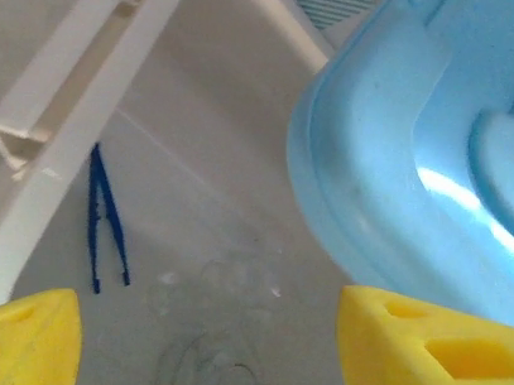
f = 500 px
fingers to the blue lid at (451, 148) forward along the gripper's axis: 4.9 cm
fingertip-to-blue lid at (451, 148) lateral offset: 6.7 cm right
